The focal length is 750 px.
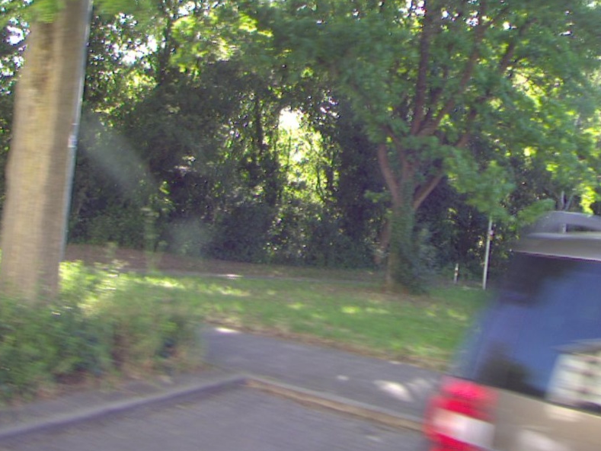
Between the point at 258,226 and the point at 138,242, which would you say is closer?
the point at 138,242

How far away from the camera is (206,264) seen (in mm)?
22935

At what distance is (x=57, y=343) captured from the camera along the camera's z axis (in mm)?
5564

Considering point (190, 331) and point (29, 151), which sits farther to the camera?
point (190, 331)

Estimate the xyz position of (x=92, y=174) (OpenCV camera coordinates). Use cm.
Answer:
(-564, -133, 2014)

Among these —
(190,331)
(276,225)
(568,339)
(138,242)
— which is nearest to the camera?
(568,339)

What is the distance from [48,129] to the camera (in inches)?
250

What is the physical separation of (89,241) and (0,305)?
15.1m

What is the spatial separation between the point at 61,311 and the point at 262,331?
158 inches

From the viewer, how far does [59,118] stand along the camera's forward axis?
6.46 m

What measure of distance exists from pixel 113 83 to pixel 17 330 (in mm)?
25147

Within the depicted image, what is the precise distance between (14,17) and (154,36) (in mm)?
1086

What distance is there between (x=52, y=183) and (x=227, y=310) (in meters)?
4.56

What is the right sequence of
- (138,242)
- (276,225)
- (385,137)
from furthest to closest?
(276,225), (138,242), (385,137)

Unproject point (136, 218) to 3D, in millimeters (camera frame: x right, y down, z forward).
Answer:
(-4898, -196, 22179)

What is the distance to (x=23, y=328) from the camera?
5543 millimetres

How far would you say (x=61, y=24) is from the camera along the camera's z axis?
639 cm

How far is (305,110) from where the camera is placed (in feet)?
103

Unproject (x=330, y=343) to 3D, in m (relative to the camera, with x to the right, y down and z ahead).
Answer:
(0.35, 1.41, 9.21)

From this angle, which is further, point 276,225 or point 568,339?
point 276,225

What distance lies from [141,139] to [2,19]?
1623 centimetres

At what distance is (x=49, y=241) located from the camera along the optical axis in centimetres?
643

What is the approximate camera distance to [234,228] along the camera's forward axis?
25177mm
